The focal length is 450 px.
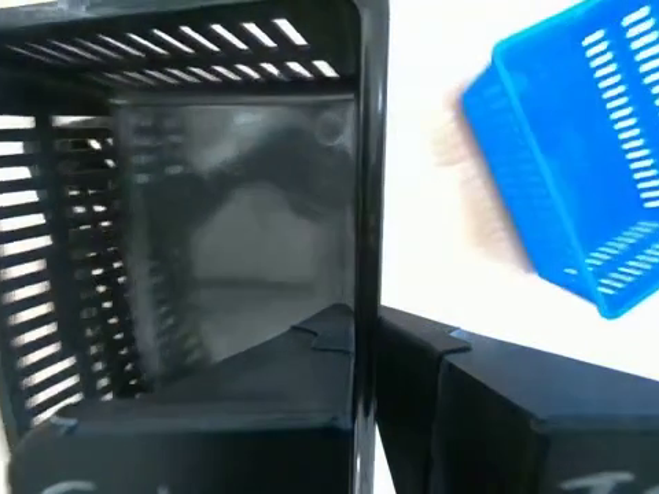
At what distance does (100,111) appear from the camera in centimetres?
18.6

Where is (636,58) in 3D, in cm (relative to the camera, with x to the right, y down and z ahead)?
(18.6, -11.4, 27.4)

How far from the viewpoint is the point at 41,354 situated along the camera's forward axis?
160mm

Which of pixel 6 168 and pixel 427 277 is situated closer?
pixel 6 168

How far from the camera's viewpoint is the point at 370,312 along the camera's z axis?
9.3cm

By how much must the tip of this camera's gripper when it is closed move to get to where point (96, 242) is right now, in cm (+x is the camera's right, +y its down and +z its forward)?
(-10.6, -2.2, 7.7)

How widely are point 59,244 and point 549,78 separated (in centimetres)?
29.2

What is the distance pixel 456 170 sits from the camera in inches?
11.01

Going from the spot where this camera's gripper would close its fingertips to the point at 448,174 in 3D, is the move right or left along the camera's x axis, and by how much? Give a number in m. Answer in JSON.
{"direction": "right", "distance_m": 0.067}

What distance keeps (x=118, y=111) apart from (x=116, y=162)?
2.2 cm

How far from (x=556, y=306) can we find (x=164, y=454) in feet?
1.058

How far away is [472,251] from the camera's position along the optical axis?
0.941ft

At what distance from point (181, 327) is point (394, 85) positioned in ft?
0.591

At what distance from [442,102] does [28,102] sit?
0.216 m

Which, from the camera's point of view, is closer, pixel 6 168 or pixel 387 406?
pixel 387 406

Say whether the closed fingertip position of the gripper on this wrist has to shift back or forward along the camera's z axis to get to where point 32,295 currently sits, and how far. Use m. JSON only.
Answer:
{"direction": "forward", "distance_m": 0.049}

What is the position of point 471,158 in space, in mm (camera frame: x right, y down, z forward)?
(89, -55, 282)

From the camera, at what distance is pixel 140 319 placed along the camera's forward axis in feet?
0.663

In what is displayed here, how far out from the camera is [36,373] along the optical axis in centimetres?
15.7

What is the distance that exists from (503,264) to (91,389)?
246 mm

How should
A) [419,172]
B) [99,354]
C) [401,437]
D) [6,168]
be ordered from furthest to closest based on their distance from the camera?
[419,172] → [99,354] → [6,168] → [401,437]

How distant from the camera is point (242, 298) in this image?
0.197 metres

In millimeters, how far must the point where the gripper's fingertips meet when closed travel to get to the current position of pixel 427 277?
178

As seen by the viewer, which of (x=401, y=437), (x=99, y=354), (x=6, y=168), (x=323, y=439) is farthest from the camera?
(x=99, y=354)

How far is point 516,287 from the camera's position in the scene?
298mm

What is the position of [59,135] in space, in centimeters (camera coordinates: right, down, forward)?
(-10.7, -4.4, 17.1)

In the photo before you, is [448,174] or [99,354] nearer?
[99,354]
